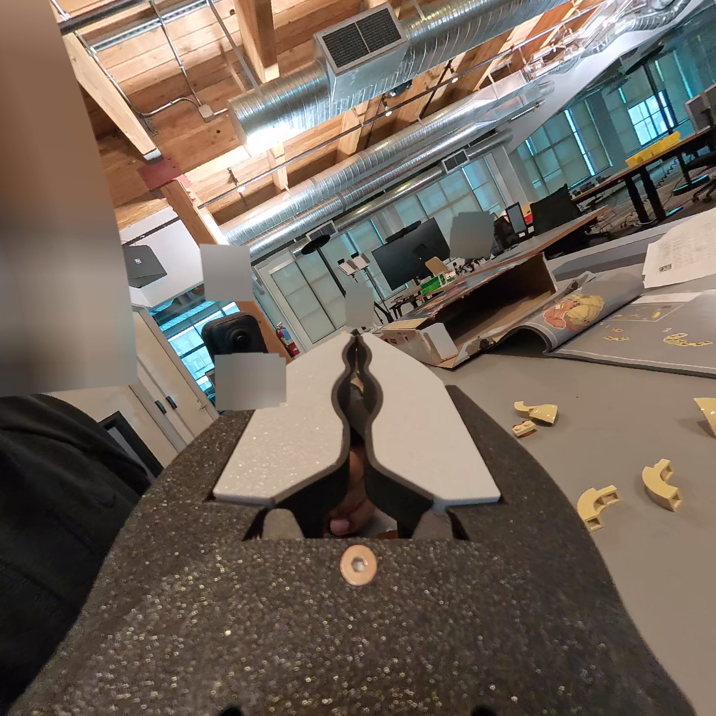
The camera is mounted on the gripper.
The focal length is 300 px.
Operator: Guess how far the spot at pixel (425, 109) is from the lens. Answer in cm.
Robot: 495.1 cm
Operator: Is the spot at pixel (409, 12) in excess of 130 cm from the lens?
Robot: yes
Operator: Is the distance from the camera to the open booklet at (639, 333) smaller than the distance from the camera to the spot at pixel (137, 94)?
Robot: yes
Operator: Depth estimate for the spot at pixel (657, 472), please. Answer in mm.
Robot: 150 mm
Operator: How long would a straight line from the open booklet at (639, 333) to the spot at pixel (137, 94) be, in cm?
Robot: 381.7 cm
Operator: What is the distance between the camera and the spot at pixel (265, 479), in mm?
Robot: 67 mm
